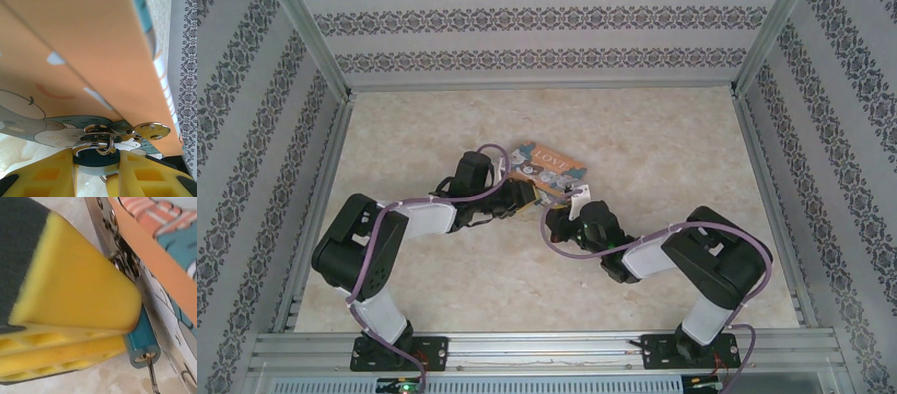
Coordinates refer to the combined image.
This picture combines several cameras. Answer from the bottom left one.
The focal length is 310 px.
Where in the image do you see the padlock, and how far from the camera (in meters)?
(140, 345), 0.098 meters

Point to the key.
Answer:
(153, 383)

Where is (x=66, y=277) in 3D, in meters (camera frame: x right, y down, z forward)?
(-0.009, -0.005, 0.089)

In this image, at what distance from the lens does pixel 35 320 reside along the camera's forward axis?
8.3 centimetres

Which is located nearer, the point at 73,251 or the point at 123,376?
the point at 73,251

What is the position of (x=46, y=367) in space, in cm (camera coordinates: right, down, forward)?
(-2.1, 3.1, 13.6)

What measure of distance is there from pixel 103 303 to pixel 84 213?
0.957 feet

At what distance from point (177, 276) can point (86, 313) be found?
0.109 feet

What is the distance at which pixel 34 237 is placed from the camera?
0.09 meters

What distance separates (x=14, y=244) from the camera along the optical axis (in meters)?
0.09

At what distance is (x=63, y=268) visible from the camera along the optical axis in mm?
89

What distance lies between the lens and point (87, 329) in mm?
91

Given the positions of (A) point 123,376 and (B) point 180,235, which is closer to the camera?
(B) point 180,235

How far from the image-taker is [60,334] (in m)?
0.09

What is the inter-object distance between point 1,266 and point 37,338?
0.076 feet

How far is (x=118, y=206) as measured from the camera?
0.296 ft

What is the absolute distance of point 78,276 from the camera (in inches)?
3.57

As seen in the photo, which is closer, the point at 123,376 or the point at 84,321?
the point at 84,321
